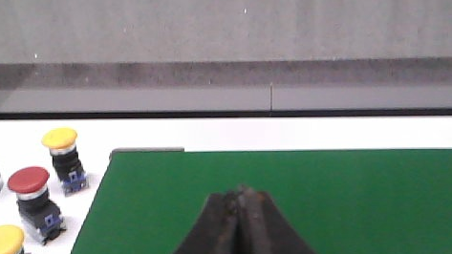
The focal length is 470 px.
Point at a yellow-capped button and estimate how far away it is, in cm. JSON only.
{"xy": [60, 137], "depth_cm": 51.2}
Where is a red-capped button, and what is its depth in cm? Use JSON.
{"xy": [29, 179], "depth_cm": 45.0}
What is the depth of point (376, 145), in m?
0.600
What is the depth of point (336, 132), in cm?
63.0
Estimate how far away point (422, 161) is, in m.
0.461
